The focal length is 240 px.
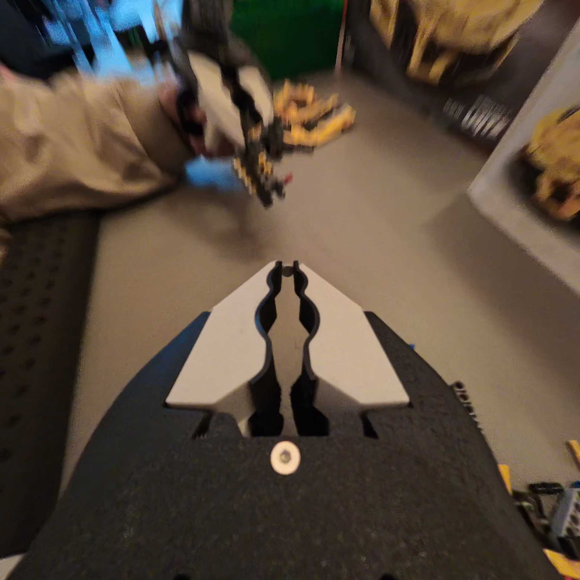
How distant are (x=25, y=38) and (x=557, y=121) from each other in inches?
61.92

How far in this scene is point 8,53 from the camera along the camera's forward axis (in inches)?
30.06

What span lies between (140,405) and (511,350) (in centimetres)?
25.2

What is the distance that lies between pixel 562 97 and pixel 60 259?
1.569 ft

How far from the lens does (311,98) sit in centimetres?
41.8

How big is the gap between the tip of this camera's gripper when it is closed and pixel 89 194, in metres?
0.305

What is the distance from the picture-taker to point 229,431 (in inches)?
2.24

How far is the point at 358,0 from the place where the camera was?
1.340 feet

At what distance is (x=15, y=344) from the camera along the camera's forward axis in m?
0.213

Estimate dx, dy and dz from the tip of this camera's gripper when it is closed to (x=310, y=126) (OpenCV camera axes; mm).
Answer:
(33, -246, 236)

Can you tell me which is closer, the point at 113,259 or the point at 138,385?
the point at 138,385

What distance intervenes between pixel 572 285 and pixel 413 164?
0.213m

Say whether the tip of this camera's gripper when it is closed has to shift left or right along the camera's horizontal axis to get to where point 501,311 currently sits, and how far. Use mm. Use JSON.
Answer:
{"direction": "right", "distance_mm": 183}

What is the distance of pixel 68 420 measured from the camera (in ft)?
0.639

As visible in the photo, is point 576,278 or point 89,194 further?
point 89,194

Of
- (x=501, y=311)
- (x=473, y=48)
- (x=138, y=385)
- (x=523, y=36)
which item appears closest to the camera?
(x=138, y=385)

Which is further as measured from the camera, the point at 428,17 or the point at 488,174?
the point at 428,17

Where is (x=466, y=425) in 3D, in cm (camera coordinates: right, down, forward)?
(4.3, 3.3, 5.9)

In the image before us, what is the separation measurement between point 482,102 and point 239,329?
0.422 metres

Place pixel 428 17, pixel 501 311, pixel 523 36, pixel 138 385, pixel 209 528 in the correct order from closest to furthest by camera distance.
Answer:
pixel 209 528, pixel 138 385, pixel 501 311, pixel 523 36, pixel 428 17

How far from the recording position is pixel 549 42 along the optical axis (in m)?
0.238

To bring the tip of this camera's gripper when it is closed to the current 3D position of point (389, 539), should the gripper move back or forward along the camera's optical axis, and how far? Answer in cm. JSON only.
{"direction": "back", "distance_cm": 11.3}

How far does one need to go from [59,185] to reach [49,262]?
95 millimetres

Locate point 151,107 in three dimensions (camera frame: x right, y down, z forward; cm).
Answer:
(-16.3, -21.6, 28.7)

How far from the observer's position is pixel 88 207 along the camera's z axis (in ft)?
1.026

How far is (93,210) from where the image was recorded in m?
0.318

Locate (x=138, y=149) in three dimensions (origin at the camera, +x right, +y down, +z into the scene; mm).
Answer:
(-186, -174, 300)
